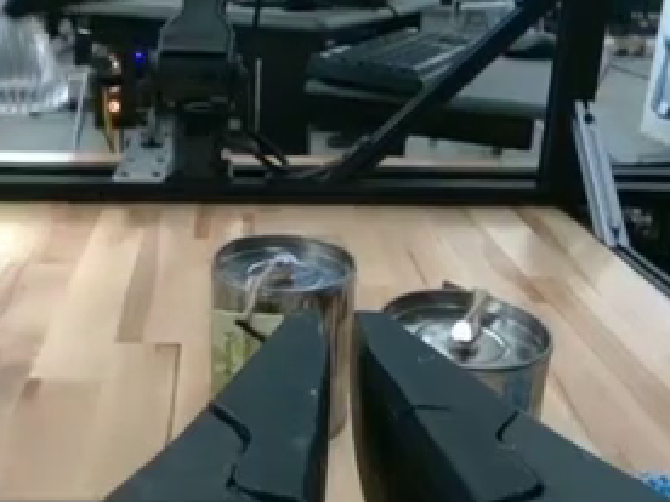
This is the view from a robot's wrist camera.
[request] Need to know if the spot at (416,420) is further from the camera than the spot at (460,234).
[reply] No.
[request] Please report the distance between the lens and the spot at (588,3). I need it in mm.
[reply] 690 mm.
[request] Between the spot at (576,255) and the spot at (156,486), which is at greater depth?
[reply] The spot at (576,255).
